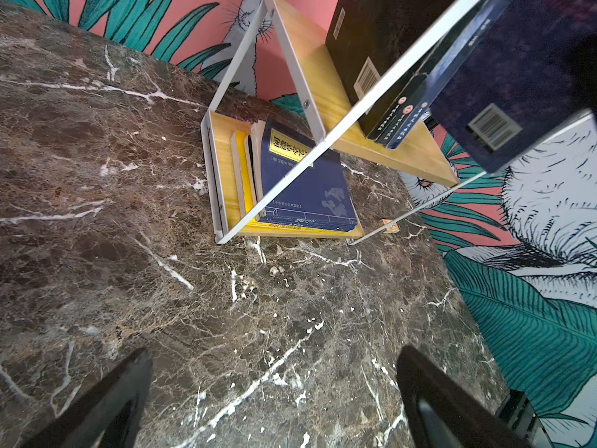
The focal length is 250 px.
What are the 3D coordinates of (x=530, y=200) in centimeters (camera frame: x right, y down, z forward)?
(58.8, -5.9, 71.1)

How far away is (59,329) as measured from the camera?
7.86 inches

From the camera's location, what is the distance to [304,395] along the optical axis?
32.0 cm

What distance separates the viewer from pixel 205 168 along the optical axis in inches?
14.69

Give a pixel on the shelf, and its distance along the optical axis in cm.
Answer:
[398, 151], 29.2 cm

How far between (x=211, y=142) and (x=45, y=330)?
0.899 ft

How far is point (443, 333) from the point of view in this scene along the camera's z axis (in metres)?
0.60

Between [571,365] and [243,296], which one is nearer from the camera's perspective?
[243,296]

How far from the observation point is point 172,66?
0.42 metres

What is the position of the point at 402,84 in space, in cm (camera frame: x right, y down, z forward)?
(8.0, -10.3, 20.5)

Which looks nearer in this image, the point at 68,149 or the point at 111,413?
the point at 111,413

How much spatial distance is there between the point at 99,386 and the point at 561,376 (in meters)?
0.95

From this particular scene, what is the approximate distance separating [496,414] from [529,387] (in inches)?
7.96

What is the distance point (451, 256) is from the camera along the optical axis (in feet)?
2.74

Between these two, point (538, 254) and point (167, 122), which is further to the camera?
point (538, 254)

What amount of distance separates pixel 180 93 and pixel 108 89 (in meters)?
0.11

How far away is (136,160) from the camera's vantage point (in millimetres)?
307

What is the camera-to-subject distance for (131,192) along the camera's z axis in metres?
0.29
